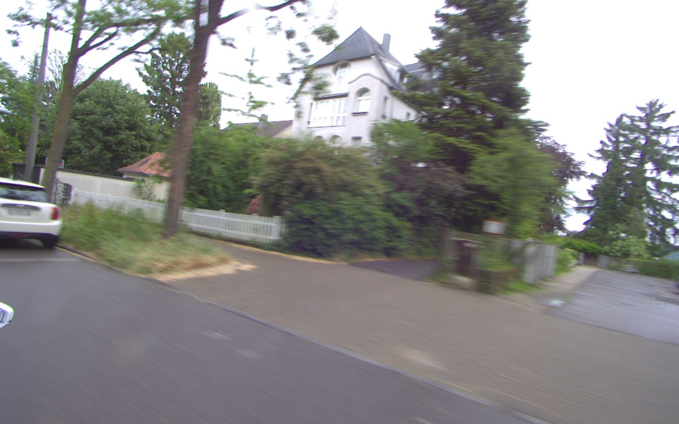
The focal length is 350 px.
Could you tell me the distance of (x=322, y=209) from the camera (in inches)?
397

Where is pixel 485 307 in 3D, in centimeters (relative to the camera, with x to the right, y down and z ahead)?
(289, 165, 698)

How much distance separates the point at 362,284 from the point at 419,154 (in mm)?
7009

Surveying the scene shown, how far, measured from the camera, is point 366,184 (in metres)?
11.0

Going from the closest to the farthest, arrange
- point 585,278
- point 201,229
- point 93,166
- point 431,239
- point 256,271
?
point 256,271, point 201,229, point 431,239, point 585,278, point 93,166

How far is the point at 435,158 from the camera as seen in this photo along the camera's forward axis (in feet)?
54.6

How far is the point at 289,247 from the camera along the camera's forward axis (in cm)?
1057

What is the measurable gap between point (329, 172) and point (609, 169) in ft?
141

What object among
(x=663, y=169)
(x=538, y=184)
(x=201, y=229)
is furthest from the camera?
(x=663, y=169)

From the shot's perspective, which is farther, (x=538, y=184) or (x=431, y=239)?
(x=431, y=239)

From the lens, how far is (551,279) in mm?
14365

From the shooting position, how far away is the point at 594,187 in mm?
40138

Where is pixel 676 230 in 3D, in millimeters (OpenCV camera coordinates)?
(35132, 915, 36571)

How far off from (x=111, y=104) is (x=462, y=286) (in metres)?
37.0

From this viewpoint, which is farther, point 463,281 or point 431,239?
point 431,239

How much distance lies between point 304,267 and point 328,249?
170cm

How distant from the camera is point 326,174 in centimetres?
993

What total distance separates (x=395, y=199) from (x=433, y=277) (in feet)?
13.1

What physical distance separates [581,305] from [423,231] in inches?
259

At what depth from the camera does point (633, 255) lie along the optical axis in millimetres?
28966

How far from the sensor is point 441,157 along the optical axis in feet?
54.5

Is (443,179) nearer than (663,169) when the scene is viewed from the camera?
Yes

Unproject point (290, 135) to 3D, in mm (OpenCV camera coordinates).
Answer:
(-1654, -2694, 11315)
